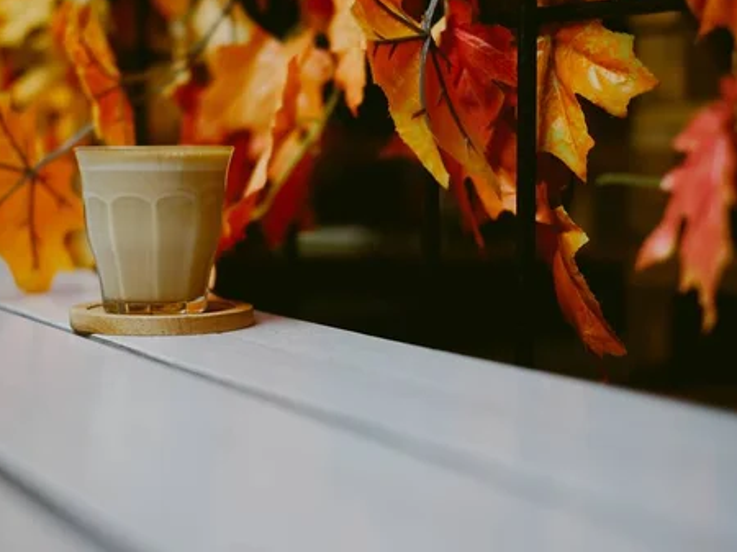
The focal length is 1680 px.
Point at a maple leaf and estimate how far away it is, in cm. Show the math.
Position in the image: (701, 199)
Edge pixels: (705, 330), (727, 77)
Span in pixels = sqrt((727 - 705)**2 + (330 - 77)**2) = 254 px
Actual span ~ 12.2 cm
Depth = focal length * actual span / span in pixels = 1680 * 12.2 / 254 = 80.7 cm
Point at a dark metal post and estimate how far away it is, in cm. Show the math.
Position in the image: (526, 184)
Edge pixels: (526, 364), (529, 0)
Span in pixels = sqrt((529 - 526)**2 + (364 - 0)**2) = 364 px
Actual span ~ 20.6 cm
Depth = focal length * actual span / span in pixels = 1680 * 20.6 / 364 = 95.1 cm
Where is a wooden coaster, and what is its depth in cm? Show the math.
Position in the image: (162, 323)
Edge pixels: (69, 323), (254, 318)
Span in pixels = sqrt((254 - 69)**2 + (323 - 318)**2) = 185 px
Actual span ~ 10.8 cm
Depth = focal length * actual span / span in pixels = 1680 * 10.8 / 185 = 98.1 cm
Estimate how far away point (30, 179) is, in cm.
115.4
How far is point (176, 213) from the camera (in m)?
0.99
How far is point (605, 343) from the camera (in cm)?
93.5
